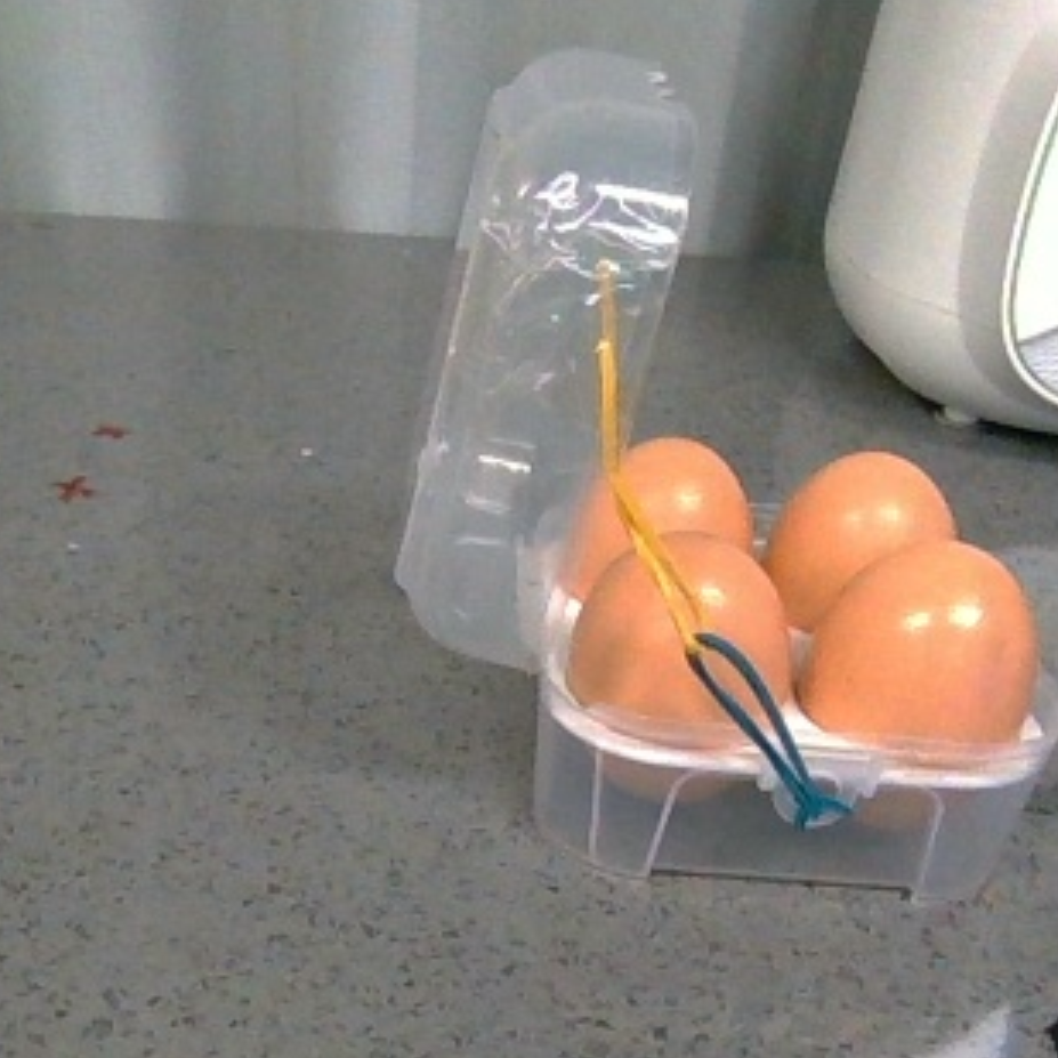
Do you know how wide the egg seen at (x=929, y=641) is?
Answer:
42 millimeters
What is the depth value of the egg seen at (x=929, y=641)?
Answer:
249 millimeters
